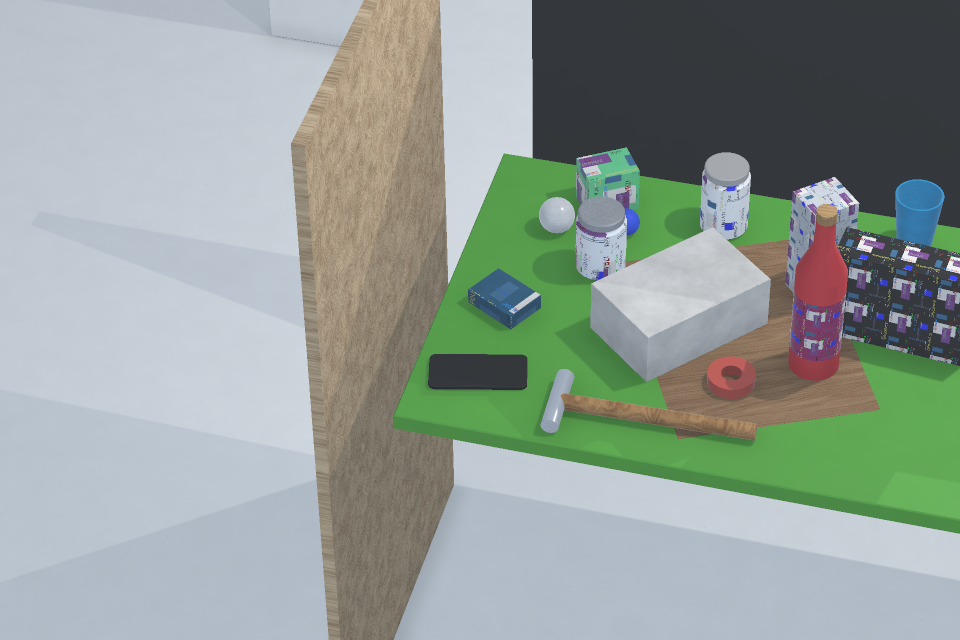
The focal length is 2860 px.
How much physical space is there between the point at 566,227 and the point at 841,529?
98.7cm

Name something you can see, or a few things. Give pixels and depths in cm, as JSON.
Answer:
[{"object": "cup", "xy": [918, 211], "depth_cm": 437.8}, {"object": "jar", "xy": [600, 237], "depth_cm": 436.2}]

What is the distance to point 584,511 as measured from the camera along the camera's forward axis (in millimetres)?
5191

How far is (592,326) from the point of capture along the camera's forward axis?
4344mm

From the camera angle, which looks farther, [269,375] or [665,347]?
[269,375]

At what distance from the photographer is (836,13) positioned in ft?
15.009

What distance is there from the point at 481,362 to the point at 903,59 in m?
0.889

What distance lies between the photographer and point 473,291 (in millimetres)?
4376

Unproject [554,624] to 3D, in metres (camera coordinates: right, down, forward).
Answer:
(0.130, 0.532, 4.994)

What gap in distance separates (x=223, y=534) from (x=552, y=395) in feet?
3.749

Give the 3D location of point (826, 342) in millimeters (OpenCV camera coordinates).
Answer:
(510, 33, 4209)

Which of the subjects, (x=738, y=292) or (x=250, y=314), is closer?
(x=738, y=292)

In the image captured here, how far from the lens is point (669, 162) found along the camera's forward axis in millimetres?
4875

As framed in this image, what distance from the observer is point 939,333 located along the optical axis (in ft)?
13.946

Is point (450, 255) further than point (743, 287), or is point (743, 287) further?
point (450, 255)

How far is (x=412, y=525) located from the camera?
16.284ft

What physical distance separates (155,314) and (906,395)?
6.112 feet

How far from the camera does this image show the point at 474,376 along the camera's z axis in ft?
13.997
